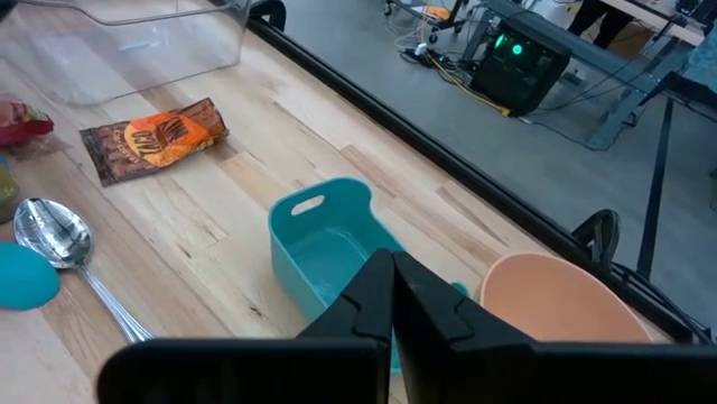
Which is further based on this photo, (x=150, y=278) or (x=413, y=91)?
(x=413, y=91)

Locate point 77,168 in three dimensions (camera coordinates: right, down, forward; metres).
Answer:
(-0.249, -0.031, 0.320)

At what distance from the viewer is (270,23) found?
23.97 inches

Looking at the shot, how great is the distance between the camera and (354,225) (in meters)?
0.345

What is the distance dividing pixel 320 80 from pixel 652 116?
4.521 meters

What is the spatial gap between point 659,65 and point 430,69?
61.82 inches

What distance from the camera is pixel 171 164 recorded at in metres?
0.354

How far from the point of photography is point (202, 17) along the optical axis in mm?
410

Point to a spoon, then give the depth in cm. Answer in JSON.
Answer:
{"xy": [50, 235], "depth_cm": 25.7}

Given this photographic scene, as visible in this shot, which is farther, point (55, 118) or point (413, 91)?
point (413, 91)

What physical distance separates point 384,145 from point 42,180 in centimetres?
35.2

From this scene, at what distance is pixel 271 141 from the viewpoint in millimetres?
420

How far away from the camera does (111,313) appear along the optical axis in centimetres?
25.1

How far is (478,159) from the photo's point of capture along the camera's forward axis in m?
2.229

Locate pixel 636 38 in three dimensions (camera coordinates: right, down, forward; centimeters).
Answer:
(228.3, -135.0, 296.7)

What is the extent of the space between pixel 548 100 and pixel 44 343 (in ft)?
11.545

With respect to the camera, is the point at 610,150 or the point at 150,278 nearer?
the point at 150,278

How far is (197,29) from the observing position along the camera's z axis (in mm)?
417
